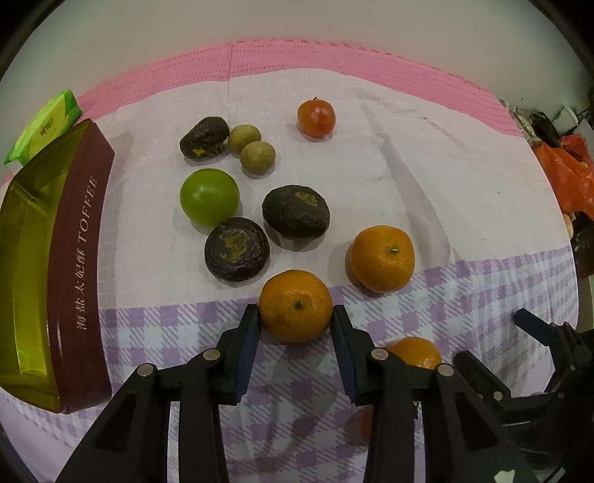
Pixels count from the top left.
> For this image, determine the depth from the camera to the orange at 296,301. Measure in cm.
10.6 cm
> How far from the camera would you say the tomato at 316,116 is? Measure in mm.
158 mm
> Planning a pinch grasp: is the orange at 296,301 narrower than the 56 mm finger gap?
yes
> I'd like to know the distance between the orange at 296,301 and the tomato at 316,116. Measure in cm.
14.2 cm
